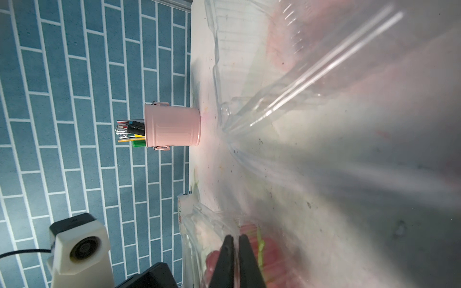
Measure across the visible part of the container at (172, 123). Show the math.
Real size ≈ 8.4 cm
Edges: (172, 106), (172, 145)
Size in the image = 145 - 106 = 39 px
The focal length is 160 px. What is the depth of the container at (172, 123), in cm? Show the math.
Distance = focal length × real size / size in the image = 160 × 8.4 / 39 = 34.5 cm
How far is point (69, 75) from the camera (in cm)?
40.9
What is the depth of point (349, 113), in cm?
8.9
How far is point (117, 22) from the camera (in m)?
0.424
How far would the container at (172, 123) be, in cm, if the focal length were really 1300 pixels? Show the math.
Distance = focal length × real size / size in the image = 1300 × 8.4 / 39 = 280.0 cm
